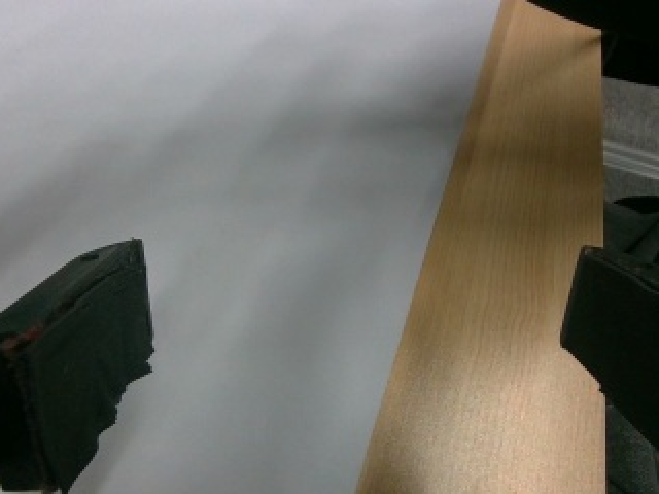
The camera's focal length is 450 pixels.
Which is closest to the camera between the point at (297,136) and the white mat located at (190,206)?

The white mat located at (190,206) is the nearer one.

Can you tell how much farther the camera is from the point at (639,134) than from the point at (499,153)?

Estimated 96.5 cm.

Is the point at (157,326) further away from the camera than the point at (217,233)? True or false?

false

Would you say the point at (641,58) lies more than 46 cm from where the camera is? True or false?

true

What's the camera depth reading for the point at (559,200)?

About 22.3 cm.

